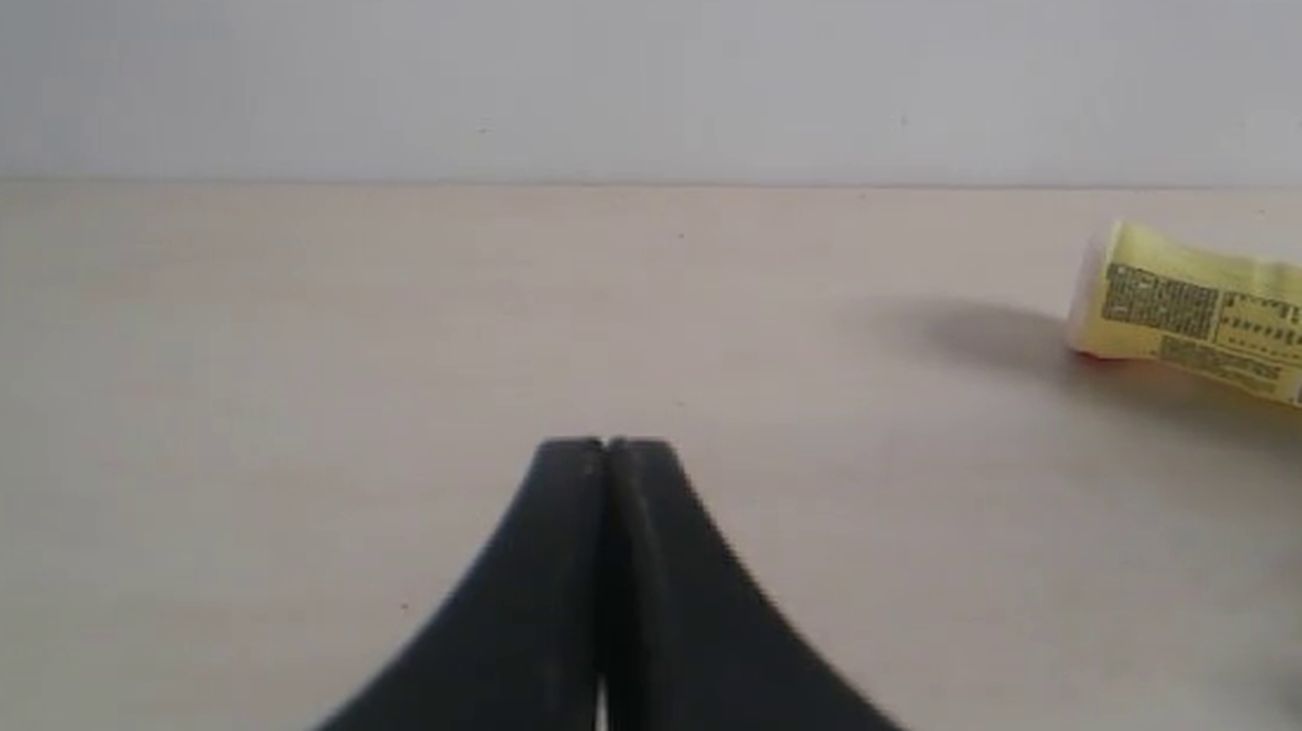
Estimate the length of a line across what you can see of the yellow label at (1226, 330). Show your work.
Physical size ≈ 5.5 cm
Opposite edges: (1214, 378), (1245, 257)
Apparent size = √((1245 − 1214)² + (378 − 257)²) = 125 px
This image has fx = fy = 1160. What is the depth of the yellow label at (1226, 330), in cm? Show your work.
Distance from the camera = focal length × physical size / apparent size = 1160 × 5.5 / 125 = 51.0 cm
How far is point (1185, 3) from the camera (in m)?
0.68
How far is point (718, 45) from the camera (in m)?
0.68
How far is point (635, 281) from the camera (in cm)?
61.0
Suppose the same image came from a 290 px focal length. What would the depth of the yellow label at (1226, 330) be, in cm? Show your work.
Distance from the camera = focal length × physical size / apparent size = 290 × 5.5 / 125 = 12.8 cm
